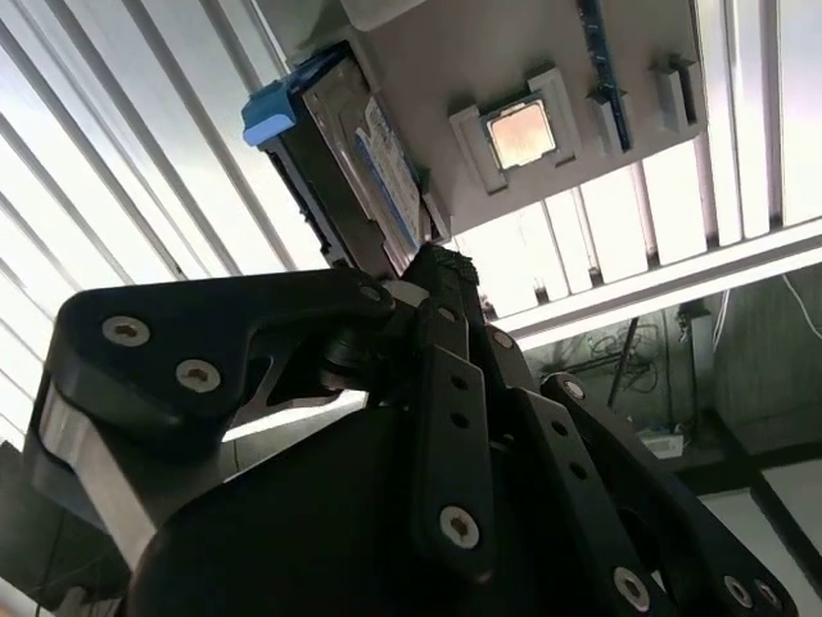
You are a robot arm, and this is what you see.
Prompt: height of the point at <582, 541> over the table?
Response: 0.280 m

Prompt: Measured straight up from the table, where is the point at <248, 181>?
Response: 0.000 m

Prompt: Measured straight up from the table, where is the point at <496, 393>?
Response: 0.239 m

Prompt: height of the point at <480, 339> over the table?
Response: 0.220 m

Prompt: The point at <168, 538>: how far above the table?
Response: 0.290 m

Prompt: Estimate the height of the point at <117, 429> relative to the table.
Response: 0.274 m

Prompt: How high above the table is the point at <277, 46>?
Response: 0.000 m

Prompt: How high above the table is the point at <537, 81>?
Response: 0.019 m

